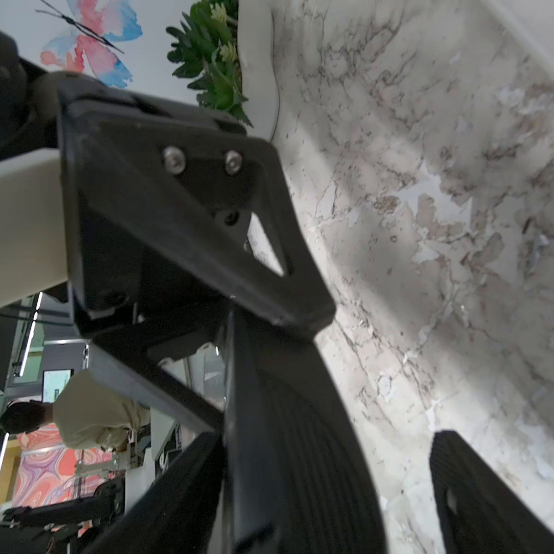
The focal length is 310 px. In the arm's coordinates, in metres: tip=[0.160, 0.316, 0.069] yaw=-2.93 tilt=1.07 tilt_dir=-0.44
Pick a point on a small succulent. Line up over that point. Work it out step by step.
Small succulent: at (223, 85)
Where the gripper would land: (453, 411)
Error right in the image ~ -0.172 m
Error up in the image ~ 0.219 m
Image right, in the arm's axes = (cos(yaw), sin(yaw)) = (cos(-2.93), sin(-2.93)) = (-0.978, -0.210)
Image up, in the arm's axes = (-sin(yaw), cos(yaw)) = (0.210, -0.978)
Move = error right * image right + error up * image up = -0.172 * (-0.978, -0.210) + 0.219 * (0.210, -0.978) = (0.214, -0.178) m
Goal = tip + move = (0.160, 0.316) + (0.214, -0.178) = (0.374, 0.138) m
Distance to move = sqrt(0.214**2 + (-0.178)**2) = 0.278 m
Lined up before the move (within 0.02 m)? 0.278 >= 0.02, so no
